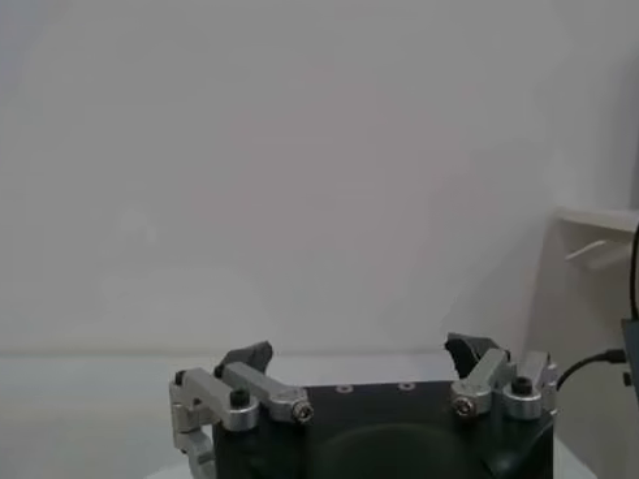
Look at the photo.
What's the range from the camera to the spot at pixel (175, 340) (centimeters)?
About 61.1 cm from the camera.
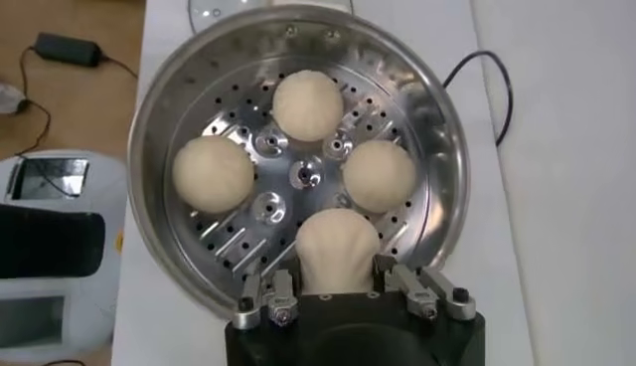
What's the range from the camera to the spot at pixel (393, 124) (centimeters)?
About 36.3 cm from the camera.
